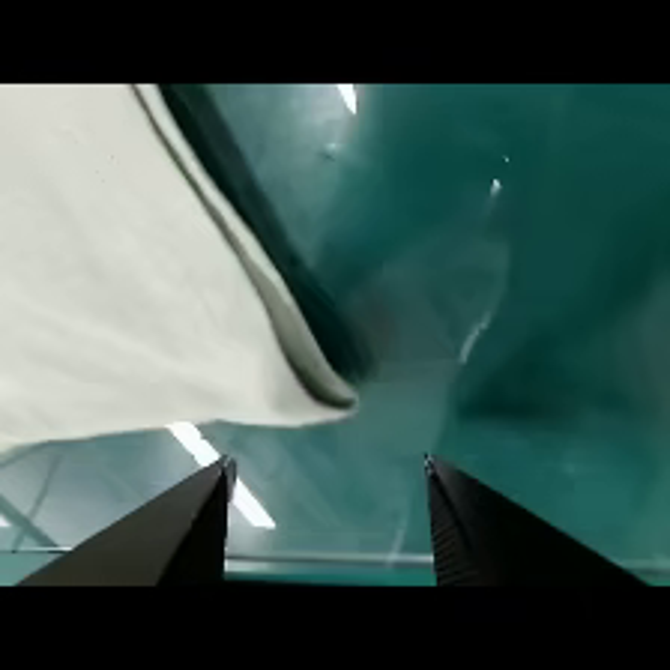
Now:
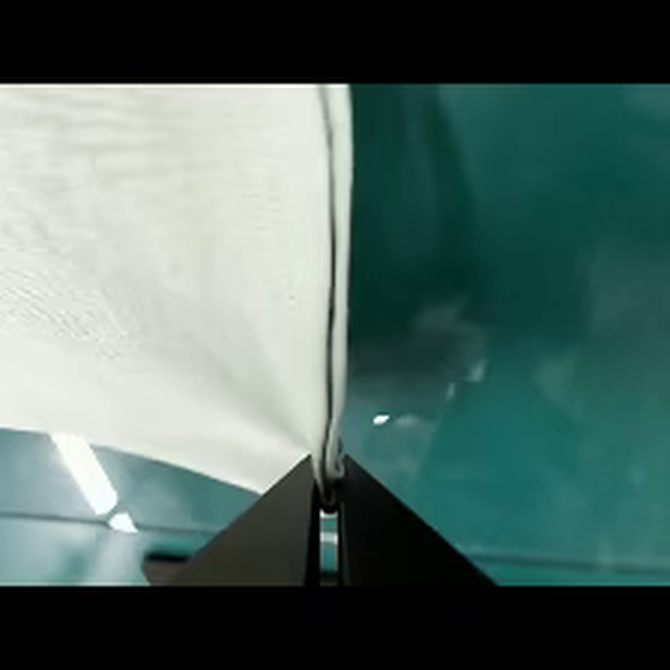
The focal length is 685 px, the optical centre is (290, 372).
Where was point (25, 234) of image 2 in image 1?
out of view
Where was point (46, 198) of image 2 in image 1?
out of view
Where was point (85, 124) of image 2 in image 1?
out of view
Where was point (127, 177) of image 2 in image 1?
out of view
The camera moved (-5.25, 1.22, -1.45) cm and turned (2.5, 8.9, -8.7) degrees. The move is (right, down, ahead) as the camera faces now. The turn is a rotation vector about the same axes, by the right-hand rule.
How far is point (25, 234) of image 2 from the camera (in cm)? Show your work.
Match in image 1: out of view, so can't triangulate
Depth by eye ≈ 19.7 cm
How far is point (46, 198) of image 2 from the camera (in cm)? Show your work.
Match in image 1: out of view, so can't triangulate
Depth by eye ≈ 18.7 cm
